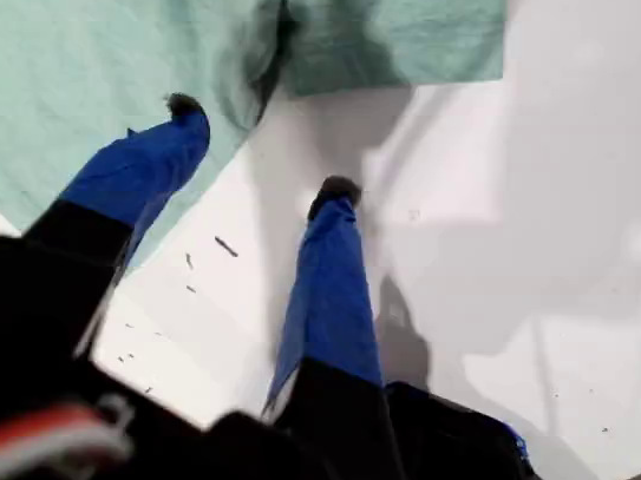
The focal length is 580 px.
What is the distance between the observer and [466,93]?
0.241 metres

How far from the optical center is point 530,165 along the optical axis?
0.816 feet

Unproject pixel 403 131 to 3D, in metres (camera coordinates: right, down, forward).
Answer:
(0.037, -0.048, 0.256)

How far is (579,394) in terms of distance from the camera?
0.293 meters

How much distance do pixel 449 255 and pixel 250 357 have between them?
0.131 metres

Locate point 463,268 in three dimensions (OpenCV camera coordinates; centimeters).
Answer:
(6.8, 1.4, 27.8)

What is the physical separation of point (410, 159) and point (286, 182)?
0.061 m

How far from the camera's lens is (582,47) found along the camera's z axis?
0.735 ft

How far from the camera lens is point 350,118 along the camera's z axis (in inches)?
10.17

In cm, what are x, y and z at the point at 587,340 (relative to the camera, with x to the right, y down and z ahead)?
(12.6, 4.7, 27.9)

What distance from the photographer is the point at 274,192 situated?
284mm

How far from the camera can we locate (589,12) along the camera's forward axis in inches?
8.56

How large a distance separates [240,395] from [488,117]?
0.214m

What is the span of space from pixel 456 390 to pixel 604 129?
151 millimetres

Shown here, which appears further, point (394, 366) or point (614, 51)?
point (394, 366)

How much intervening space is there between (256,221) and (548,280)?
14.2cm

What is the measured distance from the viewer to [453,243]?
27.4 cm

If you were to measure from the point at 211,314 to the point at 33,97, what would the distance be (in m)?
0.144

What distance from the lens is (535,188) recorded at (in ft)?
0.830

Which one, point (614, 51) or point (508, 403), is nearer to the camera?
point (614, 51)
